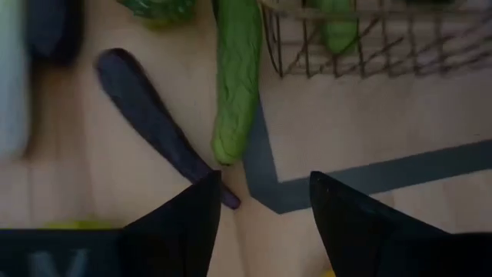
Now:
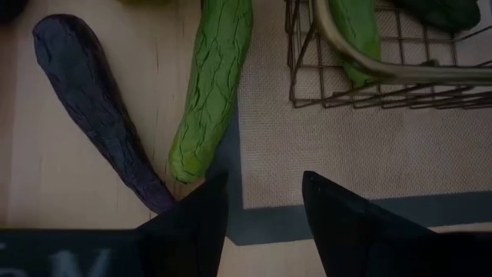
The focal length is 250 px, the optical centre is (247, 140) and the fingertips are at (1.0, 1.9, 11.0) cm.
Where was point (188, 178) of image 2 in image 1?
[230, 161]
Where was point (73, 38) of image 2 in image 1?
[124, 66]
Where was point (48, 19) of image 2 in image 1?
[105, 54]
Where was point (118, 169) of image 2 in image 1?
[174, 162]
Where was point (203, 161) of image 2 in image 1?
[239, 143]
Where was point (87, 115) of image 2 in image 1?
[143, 124]
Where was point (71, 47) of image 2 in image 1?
[125, 72]
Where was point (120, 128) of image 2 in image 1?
[170, 130]
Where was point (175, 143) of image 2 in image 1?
[215, 133]
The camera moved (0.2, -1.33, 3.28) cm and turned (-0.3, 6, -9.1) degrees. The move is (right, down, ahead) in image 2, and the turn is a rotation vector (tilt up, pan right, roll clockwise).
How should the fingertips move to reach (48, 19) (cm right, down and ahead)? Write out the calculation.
Match in image 1: (105, 54)
Lens distortion: small
Without the rotation = (105, 54) rotated by (0.3, -6, 9.1) degrees = (85, 22)
Parallax in x = 85 - 48 = 37 px
Pixels from centre = 85 - 247 = -162 px
Depth = (focal length * move right - pixels from centre * move ahead) / parallax = (250 * 0.2 - (-162) * 3.28) / 37 = (50 - (-531.36)) / 37 = 581.36 / 37 = 15.7 cm
Right of the camera ~ -12.7 cm
Down from the camera ~ -7.7 cm
From the fingertips = (right, down, depth) - fingertips = (-12.7, -7.7, 15.7) - (1.0, 1.9, 11.0) = (-13.7, -9.6, 4.7) cm
Would the fingertips close on that exact spot? no
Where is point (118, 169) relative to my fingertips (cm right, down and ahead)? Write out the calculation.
Match in image 1: (174, 162)
Lens distortion: small
Without the rotation = (174, 162) rotated by (0.3, -6, 9.1) degrees = (142, 147)
Parallax in x = 142 - 118 = 24 px
Pixels from centre = 142 - 247 = -105 px
Depth = (focal length * move right - pixels from centre * move ahead) / parallax = (250 * 0.2 - (-105) * 3.28) / 24 = (50 - (-344.4)) / 24 = 394.4 / 24 = 16.4 cm
Right of the camera = (x - centre x) * depth / focal length = (118 - 247) * 16.4 / 250 = -8.5 cm
Down from the camera = (y - centre y) * depth / focal length = (169 - 140) * 16.4 / 250 = 1.9 cm
From the fingertips = (right, down, depth) - fingertips = (-8.5, 1.9, 16.4) - (1.0, 1.9, 11.0) = (-9.5, 0.0, 5.4) cm
Would the fingertips close on that exact spot? no
